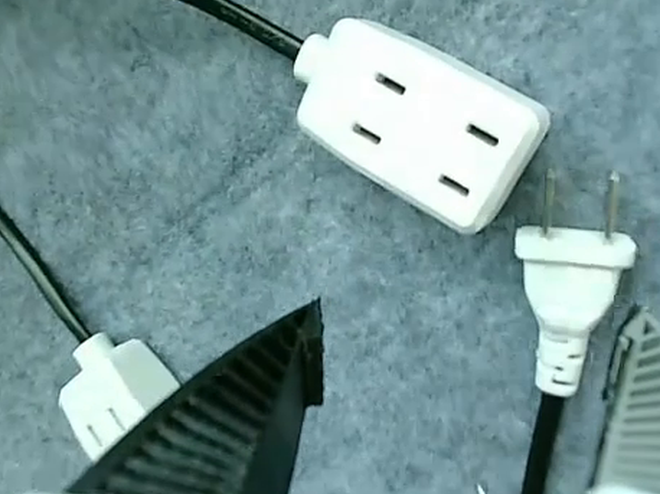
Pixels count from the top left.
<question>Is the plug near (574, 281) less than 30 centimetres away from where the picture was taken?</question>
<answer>Yep</answer>
